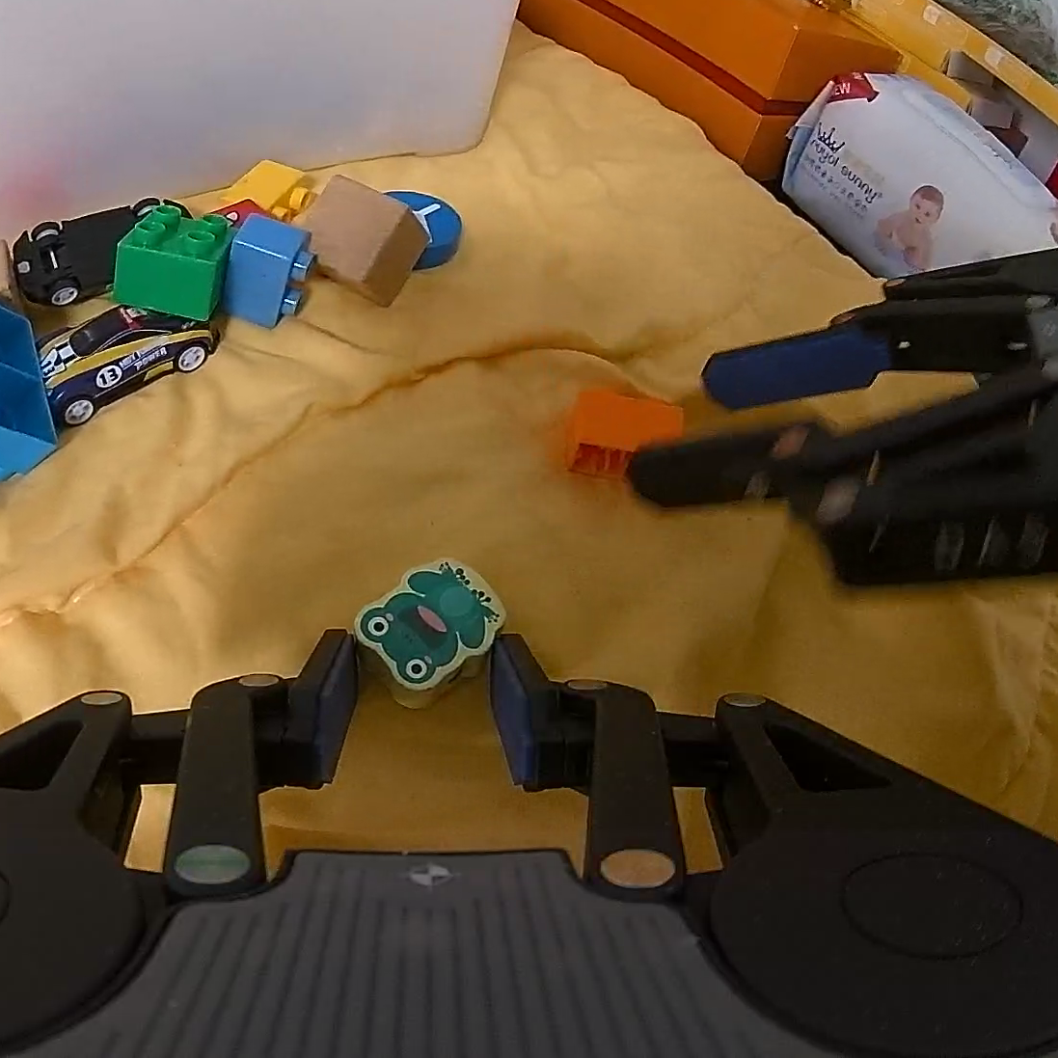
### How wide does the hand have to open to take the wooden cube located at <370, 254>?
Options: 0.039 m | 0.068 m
0.039 m

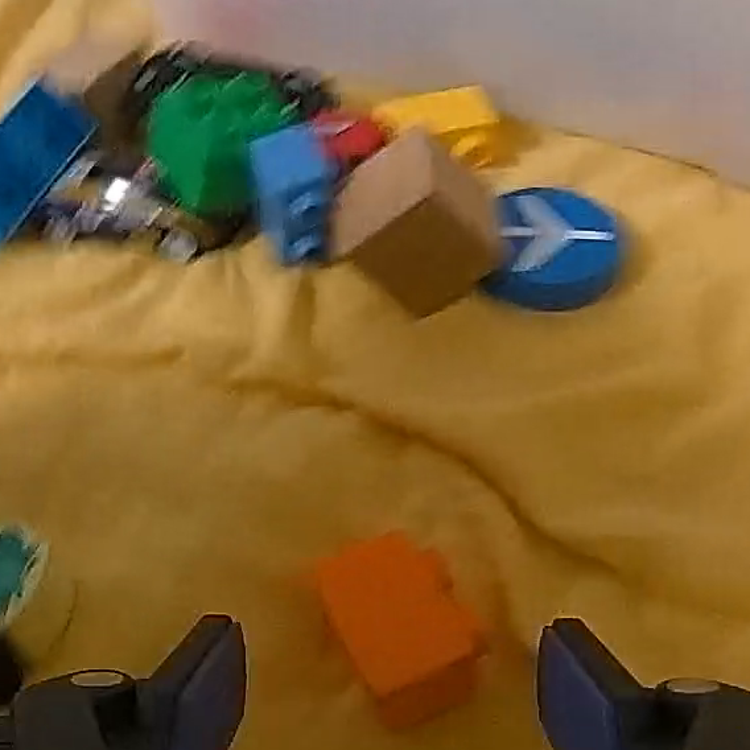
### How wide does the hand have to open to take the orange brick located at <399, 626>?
0.022 m.

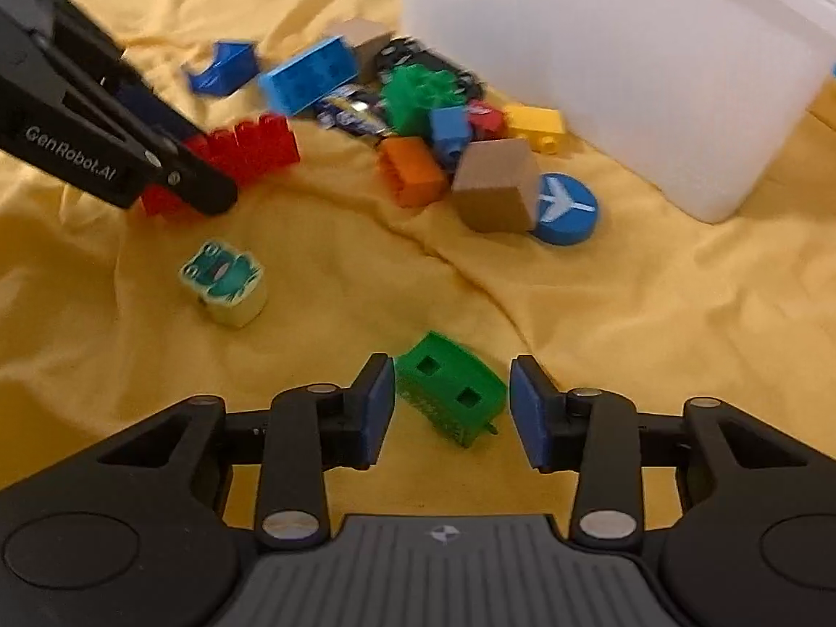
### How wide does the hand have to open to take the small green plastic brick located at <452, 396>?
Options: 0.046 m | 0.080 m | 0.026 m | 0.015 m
0.026 m

